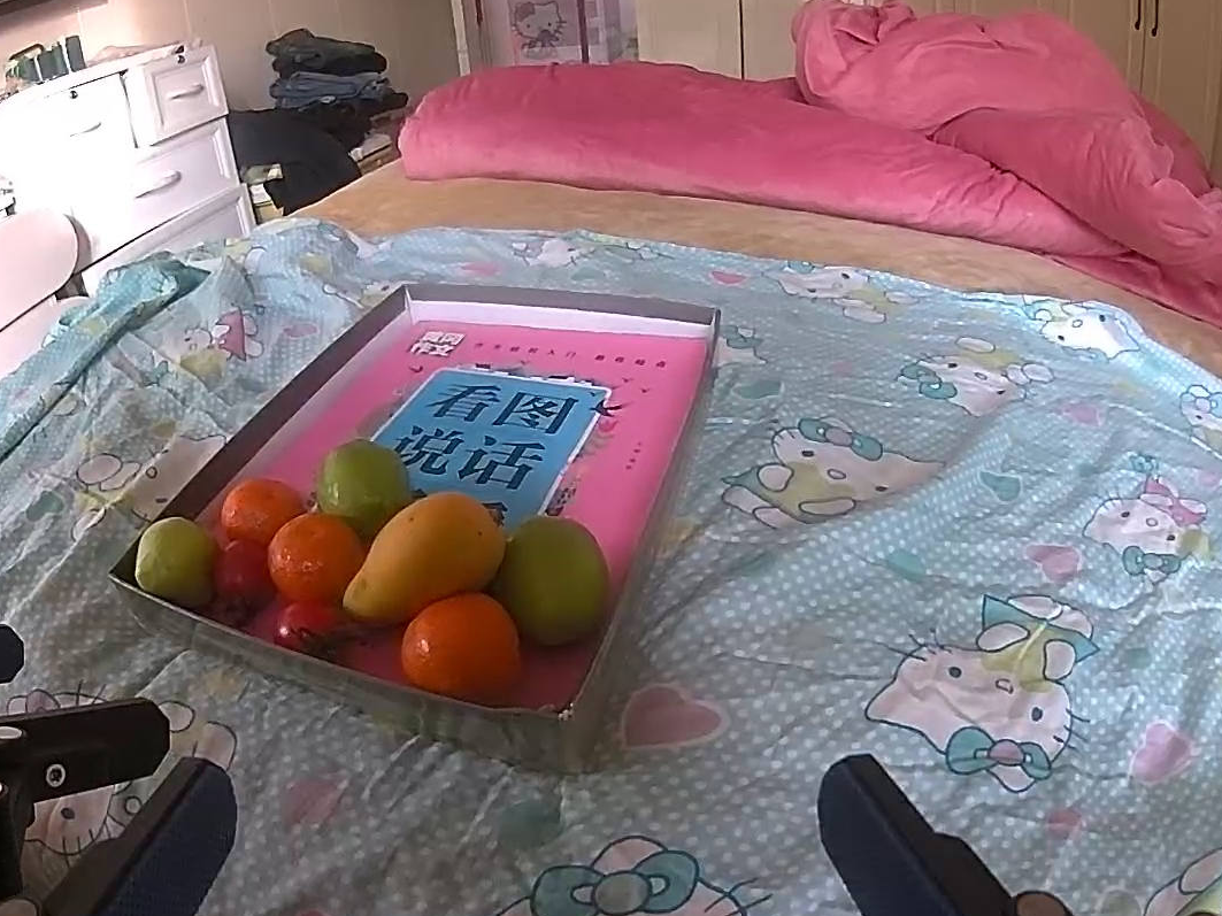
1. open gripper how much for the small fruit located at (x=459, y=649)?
The small fruit located at (x=459, y=649) measures 40 mm across.
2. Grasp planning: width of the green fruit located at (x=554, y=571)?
A gripper closing on the green fruit located at (x=554, y=571) needs an opening of about 41 mm.
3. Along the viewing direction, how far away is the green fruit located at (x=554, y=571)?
Looking through the camera, the green fruit located at (x=554, y=571) is about 256 mm away.
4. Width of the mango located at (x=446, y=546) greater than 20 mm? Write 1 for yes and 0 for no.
1
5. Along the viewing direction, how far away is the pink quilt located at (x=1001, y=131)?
The range from the camera to the pink quilt located at (x=1001, y=131) is 605 mm.
